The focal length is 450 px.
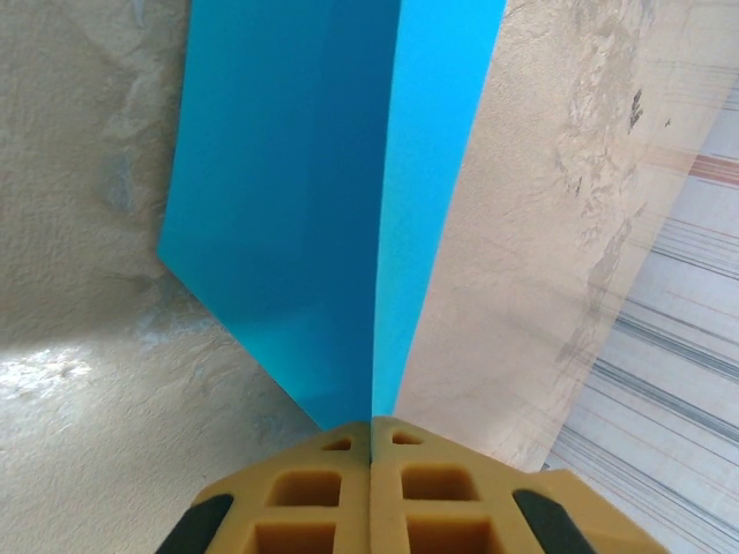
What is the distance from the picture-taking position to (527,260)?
252 millimetres

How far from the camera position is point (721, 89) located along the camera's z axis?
46.4cm

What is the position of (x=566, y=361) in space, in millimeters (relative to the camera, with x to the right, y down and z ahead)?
(204, 89, 453)

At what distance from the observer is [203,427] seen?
0.12 metres

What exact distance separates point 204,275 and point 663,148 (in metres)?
0.42

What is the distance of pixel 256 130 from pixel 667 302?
65.4 cm

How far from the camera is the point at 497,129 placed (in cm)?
17.1

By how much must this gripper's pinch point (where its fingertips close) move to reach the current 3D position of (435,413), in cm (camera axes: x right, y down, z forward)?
(3.8, 4.2, 15.2)

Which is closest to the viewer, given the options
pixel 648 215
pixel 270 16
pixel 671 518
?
pixel 270 16

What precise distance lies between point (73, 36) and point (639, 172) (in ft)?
1.30

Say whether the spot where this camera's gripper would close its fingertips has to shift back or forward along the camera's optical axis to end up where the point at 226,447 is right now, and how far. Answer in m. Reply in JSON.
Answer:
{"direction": "forward", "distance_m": 0.039}

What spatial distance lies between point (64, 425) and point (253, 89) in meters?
0.08

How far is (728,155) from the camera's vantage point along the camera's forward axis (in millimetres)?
541

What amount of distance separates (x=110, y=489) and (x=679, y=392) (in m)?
0.67

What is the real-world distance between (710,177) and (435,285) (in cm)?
55.5

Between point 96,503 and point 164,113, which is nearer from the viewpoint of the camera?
point 164,113

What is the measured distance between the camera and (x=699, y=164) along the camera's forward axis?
1.829 feet

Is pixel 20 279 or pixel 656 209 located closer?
pixel 20 279

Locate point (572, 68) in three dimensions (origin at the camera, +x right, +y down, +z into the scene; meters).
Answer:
(0.091, -0.090, 0.195)

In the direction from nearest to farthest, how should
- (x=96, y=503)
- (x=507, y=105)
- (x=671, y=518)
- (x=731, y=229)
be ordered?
(x=96, y=503) → (x=507, y=105) → (x=731, y=229) → (x=671, y=518)

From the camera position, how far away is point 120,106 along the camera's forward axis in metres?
0.08

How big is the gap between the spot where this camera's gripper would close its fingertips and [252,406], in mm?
53

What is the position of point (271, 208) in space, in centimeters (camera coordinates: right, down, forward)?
(-1.7, -1.2, 8.3)

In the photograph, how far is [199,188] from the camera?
86 millimetres

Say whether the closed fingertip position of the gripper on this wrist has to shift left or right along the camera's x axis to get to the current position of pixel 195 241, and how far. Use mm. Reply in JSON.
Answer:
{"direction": "left", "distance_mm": 35}

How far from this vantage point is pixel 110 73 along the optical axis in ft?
0.24
